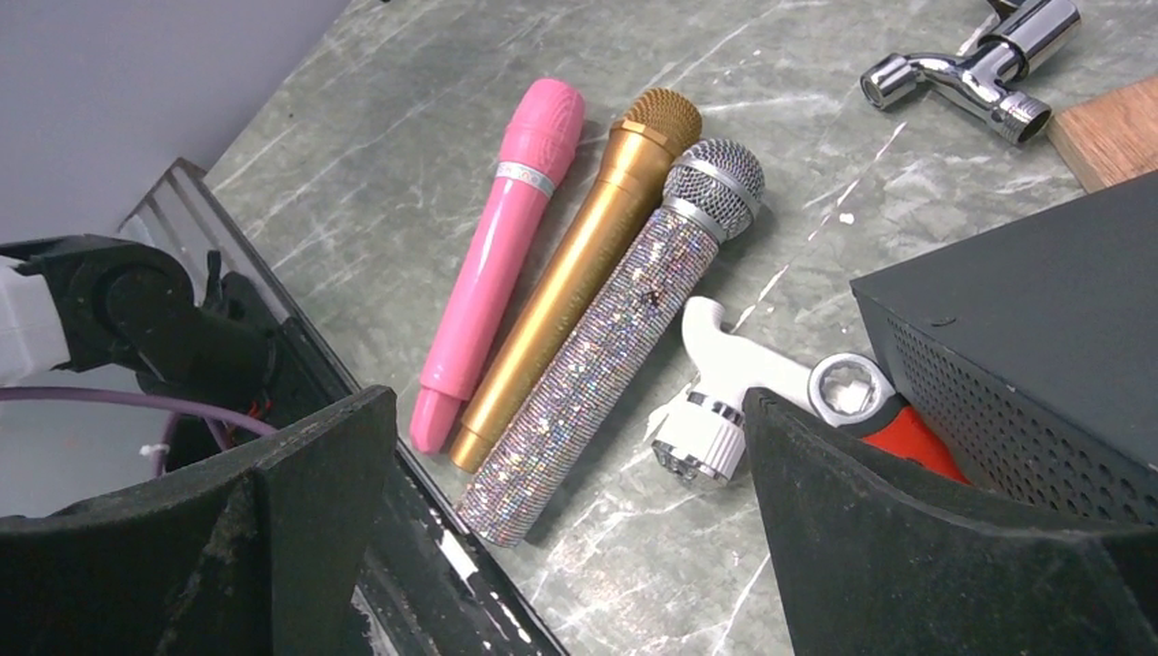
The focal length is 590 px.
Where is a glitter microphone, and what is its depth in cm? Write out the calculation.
Position in the image: (713, 190)
Edge pixels: (483, 537), (742, 148)
Size in pixels = sqrt((742 - 483)^2 + (537 - 148)^2) = 467 px
Physical size: about 22.7 cm
Distance = focal length * physical size / size in pixels = 590 * 22.7 / 467 = 28.7 cm
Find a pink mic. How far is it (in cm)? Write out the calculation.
Position in the image: (541, 142)
Edge pixels: (432, 451), (561, 82)
Size in pixels = sqrt((561 - 432)^2 + (451 - 82)^2) = 391 px
Physical size: about 23.2 cm
Distance = focal length * physical size / size in pixels = 590 * 23.2 / 391 = 35.0 cm
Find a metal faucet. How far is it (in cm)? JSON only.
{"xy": [971, 78], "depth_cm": 28.0}
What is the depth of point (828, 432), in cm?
10.8
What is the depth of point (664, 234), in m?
0.292
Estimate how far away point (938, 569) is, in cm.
6.5
